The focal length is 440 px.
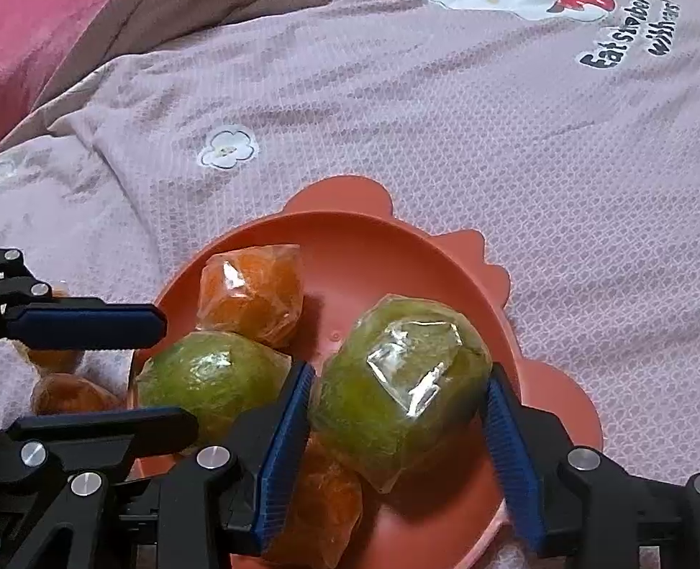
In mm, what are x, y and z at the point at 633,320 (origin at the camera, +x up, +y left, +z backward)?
(-14, -101, -135)

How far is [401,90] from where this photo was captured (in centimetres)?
22.7

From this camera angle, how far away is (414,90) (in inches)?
8.90

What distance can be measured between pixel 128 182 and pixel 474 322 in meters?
0.197

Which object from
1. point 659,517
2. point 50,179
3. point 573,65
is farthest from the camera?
point 50,179

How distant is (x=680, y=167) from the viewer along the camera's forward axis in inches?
6.58

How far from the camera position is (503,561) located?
0.345ft

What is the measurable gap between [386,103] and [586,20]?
0.200 m

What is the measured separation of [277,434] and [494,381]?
54 millimetres

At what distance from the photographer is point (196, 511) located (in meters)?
0.065

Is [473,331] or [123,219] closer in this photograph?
[473,331]

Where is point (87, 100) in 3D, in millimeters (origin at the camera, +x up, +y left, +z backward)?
(154, 233, -310)

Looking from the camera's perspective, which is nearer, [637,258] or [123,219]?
[637,258]

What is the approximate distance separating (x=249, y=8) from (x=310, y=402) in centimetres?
38.0

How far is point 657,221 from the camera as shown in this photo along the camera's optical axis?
15.3 cm

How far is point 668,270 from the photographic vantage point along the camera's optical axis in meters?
0.140

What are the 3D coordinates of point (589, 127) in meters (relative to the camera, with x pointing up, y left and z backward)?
(0.081, -0.122, -0.192)

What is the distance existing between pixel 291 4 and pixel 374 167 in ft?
0.830

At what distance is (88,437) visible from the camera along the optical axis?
0.098 m

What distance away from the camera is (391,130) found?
21.2 centimetres

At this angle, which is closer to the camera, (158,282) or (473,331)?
(473,331)

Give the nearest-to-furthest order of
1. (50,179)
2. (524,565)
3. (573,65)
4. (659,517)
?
(659,517) → (524,565) → (573,65) → (50,179)

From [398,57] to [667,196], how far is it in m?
0.176
